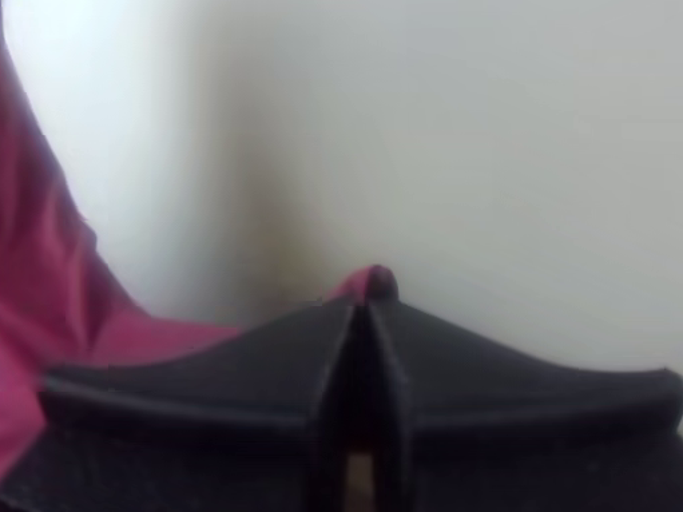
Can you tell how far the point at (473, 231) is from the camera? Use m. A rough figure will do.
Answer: 0.45 metres
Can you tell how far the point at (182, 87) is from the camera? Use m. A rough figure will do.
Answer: 0.55 metres
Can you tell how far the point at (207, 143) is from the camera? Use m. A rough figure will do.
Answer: 0.56 metres
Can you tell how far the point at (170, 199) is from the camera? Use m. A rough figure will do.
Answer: 0.61 metres
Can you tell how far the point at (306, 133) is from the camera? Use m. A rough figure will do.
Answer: 0.50 metres
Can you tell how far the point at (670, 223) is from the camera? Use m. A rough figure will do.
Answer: 0.36 metres
